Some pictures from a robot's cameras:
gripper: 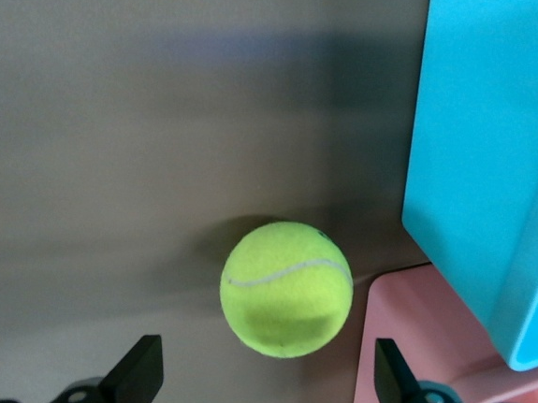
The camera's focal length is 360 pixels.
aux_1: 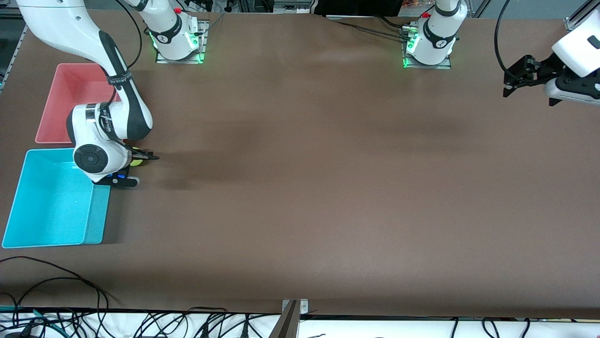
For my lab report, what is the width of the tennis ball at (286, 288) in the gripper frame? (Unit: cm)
Something like 6.3 centimetres.
